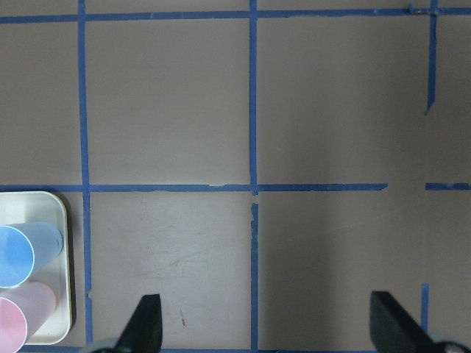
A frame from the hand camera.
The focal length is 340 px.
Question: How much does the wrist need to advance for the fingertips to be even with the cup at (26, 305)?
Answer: 25.9 centimeters ahead.

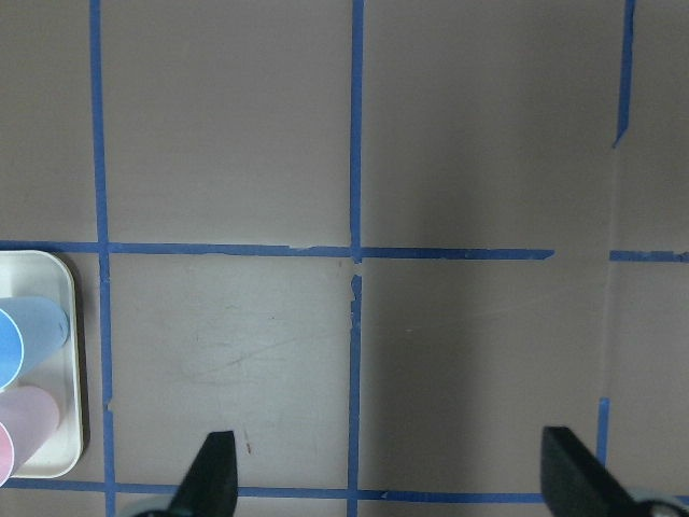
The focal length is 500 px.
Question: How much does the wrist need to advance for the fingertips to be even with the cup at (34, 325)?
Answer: 26.7 centimeters ahead.

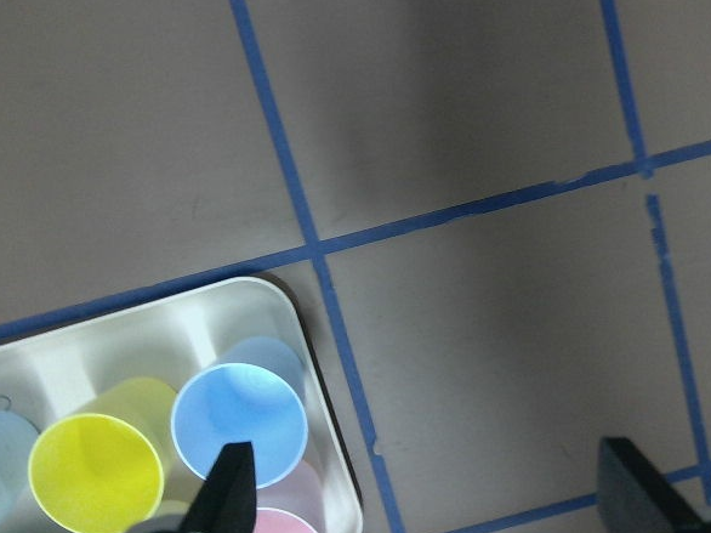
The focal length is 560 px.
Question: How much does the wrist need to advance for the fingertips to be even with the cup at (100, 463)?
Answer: 18.4 centimeters ahead.

